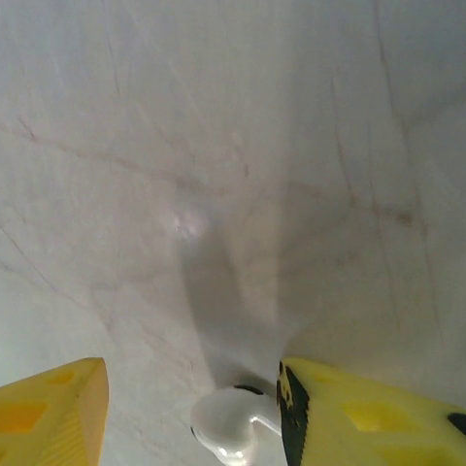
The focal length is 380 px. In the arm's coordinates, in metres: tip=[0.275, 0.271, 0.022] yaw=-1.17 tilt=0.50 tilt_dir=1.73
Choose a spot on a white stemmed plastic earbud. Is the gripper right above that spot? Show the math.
White stemmed plastic earbud: pixel (223, 416)
Going straight down, the gripper lands at: (212, 350)
Error right in the image ≈ 0.006 m
Error up in the image ≈ -0.017 m
Image right, in the arm's axes = (cos(yaw), sin(yaw)) = (cos(-1.17), sin(-1.17)) = (0.390, -0.921)
Image up, in the arm's axes = (-sin(yaw), cos(yaw)) = (0.921, 0.390)
Move = error right × image right + error up × image up = 0.006 × (0.390, -0.921) + (-0.017) × (0.921, 0.390) = (-0.013, -0.012) m
Target = tip + move = (0.275, 0.271) + (-0.013, -0.012) = (0.262, 0.259) m
Length of the move = √((-0.013)² + (-0.012)²) = 0.018 m
Lined up (within 0.02 m)? 0.018 < 0.02, so yes
